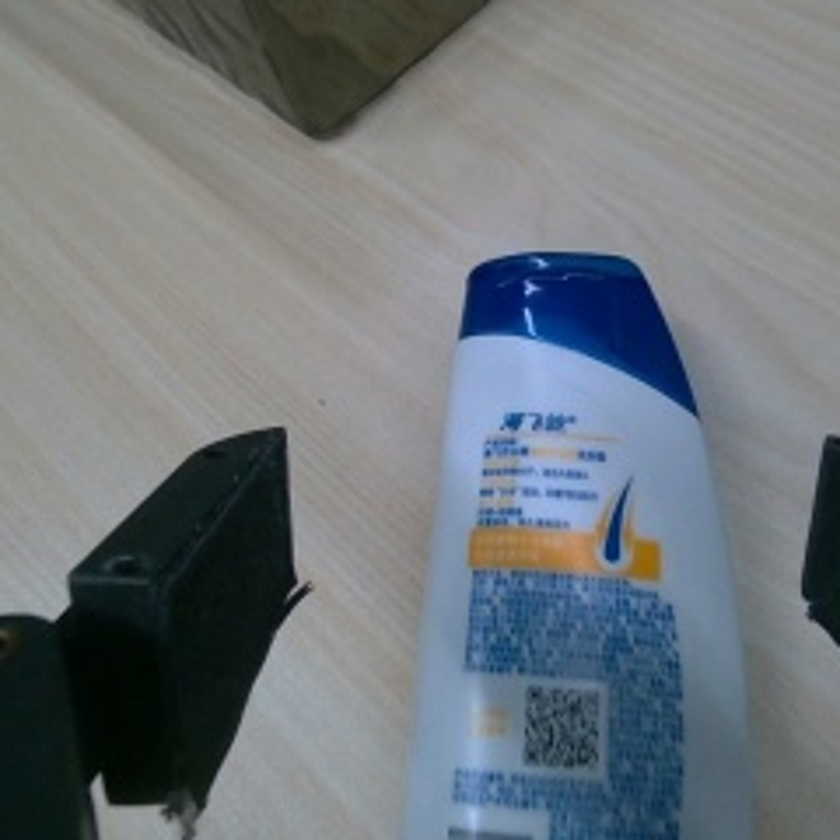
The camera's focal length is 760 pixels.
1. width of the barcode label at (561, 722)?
1.2 cm
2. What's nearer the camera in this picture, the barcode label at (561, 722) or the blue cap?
the barcode label
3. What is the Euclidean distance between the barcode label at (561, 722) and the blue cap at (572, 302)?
8.2 cm
